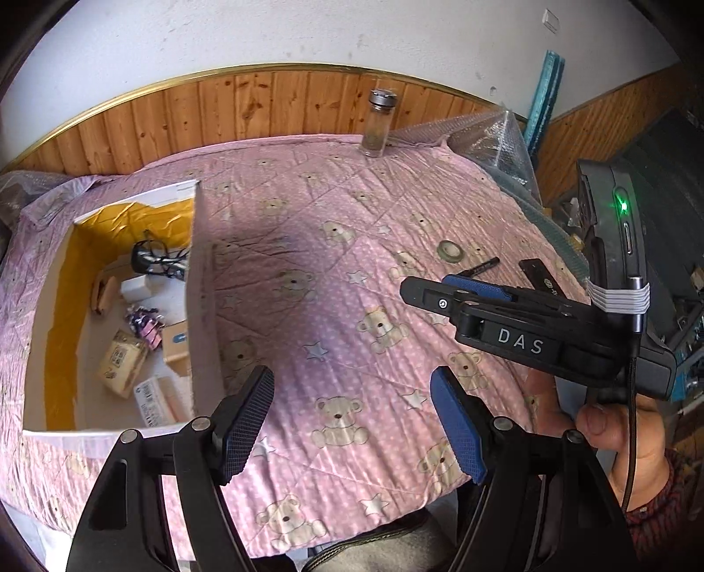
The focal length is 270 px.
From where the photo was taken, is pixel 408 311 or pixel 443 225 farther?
pixel 443 225

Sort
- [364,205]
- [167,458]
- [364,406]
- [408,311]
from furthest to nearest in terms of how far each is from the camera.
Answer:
[364,205] → [408,311] → [364,406] → [167,458]

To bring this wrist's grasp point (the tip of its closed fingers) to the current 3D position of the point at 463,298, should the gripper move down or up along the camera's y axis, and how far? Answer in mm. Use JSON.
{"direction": "up", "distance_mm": 35}

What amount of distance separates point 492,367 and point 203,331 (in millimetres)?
357

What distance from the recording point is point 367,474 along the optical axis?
0.775 ft

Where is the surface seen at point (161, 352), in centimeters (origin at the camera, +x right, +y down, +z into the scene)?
(-23.8, 6.7, 27.3)

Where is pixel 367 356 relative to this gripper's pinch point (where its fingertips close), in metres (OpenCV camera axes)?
(0.018, 0.035, 0.190)

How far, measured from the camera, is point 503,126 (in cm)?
71.7

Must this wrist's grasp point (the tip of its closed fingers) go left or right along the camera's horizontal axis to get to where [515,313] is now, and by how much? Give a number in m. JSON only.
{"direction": "right", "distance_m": 0.079}

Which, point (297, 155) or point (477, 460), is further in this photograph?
point (297, 155)

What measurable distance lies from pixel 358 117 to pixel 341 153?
143mm

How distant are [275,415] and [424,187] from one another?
0.569 metres

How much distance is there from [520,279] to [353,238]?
0.335 m

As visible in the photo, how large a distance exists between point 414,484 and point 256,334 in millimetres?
252

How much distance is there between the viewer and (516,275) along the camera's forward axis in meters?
0.461

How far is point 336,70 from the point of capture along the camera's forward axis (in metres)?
0.504

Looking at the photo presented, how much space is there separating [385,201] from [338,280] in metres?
0.237

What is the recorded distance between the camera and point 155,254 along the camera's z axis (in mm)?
315

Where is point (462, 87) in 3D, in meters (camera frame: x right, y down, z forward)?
(0.351, -0.673, 0.613)

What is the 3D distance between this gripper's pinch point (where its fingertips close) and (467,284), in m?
0.096

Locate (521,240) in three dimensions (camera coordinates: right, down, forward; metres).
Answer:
(0.400, -0.137, 0.540)

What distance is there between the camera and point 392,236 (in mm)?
454

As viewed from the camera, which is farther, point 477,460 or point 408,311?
point 408,311

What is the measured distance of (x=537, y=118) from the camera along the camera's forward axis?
0.674 m

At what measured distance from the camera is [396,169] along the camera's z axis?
2.044 ft

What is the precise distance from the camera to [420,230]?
0.481 metres

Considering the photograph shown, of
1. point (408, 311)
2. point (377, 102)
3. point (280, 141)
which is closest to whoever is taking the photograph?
point (408, 311)
